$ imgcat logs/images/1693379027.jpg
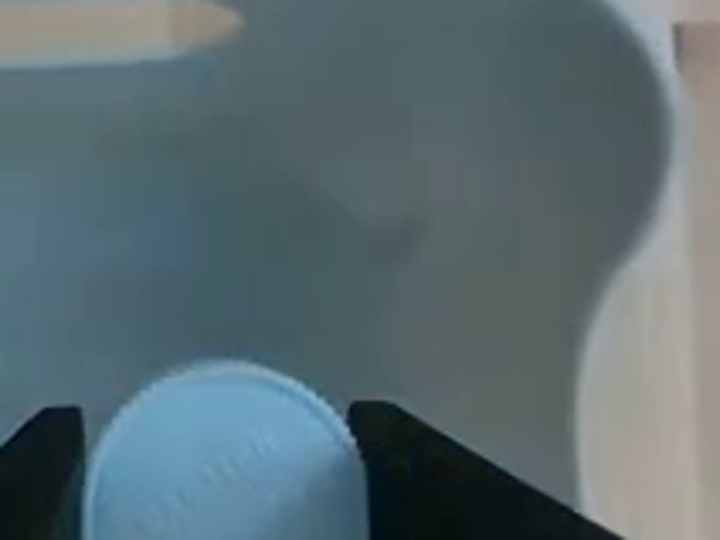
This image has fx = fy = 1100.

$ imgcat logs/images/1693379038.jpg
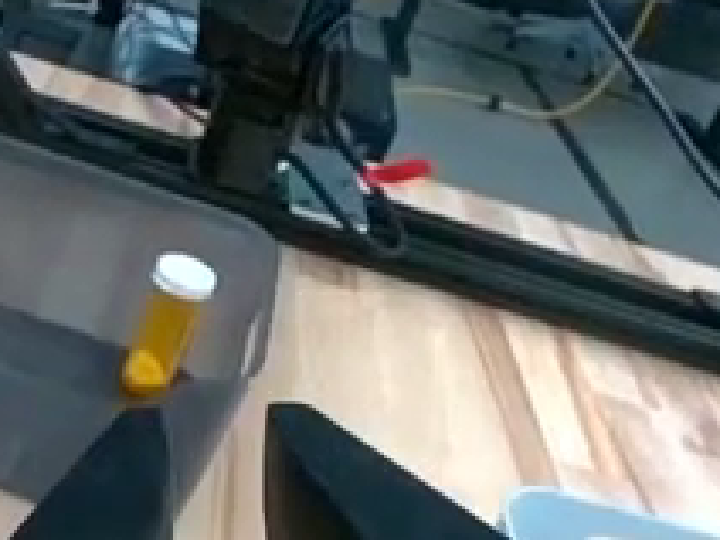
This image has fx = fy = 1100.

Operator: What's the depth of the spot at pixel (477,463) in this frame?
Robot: 54.3 cm.
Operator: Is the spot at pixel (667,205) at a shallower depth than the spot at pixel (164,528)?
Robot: No.
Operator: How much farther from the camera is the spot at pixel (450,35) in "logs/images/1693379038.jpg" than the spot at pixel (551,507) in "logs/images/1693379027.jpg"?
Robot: 460.0 cm.
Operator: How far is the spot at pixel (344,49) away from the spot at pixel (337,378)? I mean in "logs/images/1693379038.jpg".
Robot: 20.2 cm.
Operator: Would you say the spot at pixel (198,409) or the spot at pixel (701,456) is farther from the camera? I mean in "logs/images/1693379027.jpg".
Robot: The spot at pixel (701,456).
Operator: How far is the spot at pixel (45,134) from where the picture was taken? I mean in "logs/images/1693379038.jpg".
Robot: 64.5 cm.
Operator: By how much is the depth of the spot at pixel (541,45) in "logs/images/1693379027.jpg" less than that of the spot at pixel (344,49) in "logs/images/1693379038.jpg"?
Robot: 54.7 cm.
